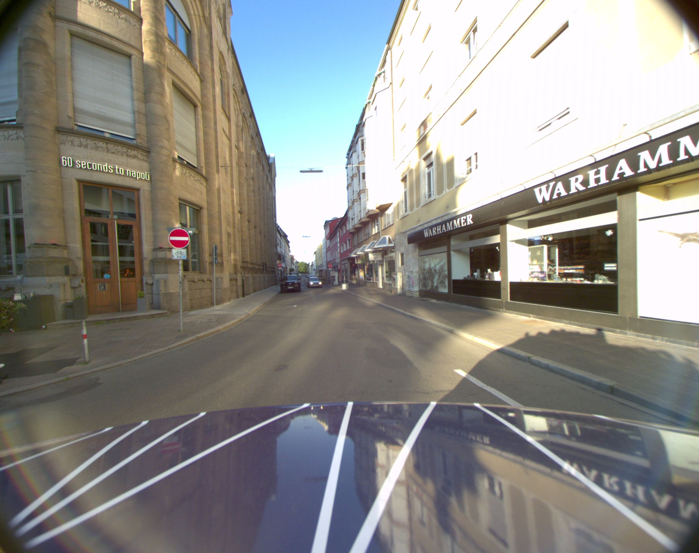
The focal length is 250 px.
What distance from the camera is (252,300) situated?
688 inches

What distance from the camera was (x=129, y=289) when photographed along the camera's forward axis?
33.3 ft

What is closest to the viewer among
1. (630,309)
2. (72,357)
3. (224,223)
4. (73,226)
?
(630,309)

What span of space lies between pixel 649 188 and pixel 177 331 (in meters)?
12.4

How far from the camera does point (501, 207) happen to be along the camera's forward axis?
741 cm

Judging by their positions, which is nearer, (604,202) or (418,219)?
(604,202)

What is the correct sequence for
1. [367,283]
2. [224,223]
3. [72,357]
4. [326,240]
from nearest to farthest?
[72,357] < [224,223] < [367,283] < [326,240]

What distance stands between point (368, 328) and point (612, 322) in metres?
5.69

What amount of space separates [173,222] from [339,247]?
34.2 meters

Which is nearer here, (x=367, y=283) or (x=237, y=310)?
(x=237, y=310)

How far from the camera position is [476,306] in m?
9.51

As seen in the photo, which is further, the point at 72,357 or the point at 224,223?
the point at 224,223

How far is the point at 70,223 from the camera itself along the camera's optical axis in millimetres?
9025

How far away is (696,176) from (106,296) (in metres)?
16.6

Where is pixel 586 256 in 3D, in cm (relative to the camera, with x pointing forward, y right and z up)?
(1069, 1025, 98)

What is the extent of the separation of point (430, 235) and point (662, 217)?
7444mm

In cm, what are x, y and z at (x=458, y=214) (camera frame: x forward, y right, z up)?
(899, 392, 236)

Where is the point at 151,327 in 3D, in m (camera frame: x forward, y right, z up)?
(8.56, -6.96, -1.69)

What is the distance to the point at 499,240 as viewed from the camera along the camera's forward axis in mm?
8234

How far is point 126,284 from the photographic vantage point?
397 inches

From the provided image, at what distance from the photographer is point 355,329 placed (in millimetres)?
7815

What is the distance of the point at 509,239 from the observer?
25.6ft

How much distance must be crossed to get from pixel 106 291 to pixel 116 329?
8.36ft
